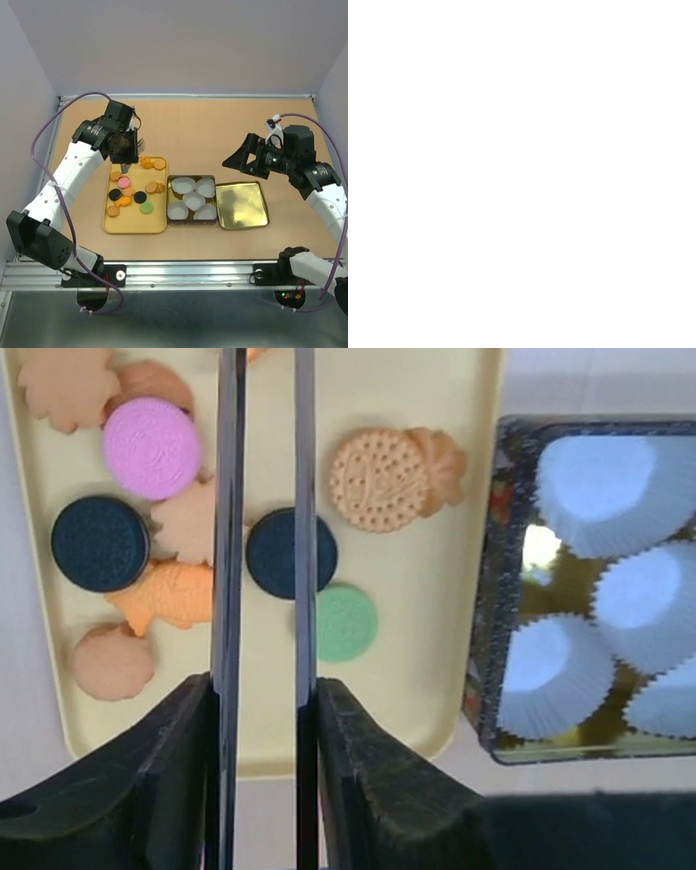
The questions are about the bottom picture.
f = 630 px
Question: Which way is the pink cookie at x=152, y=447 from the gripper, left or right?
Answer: left

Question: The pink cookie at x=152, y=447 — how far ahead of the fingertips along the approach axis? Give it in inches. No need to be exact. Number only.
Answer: 6

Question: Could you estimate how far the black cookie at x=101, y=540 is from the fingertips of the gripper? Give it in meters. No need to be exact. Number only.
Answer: 0.17

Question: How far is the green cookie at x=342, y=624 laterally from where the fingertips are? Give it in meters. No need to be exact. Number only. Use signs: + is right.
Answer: 0.03

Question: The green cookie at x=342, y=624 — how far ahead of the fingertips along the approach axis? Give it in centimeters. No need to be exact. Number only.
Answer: 13

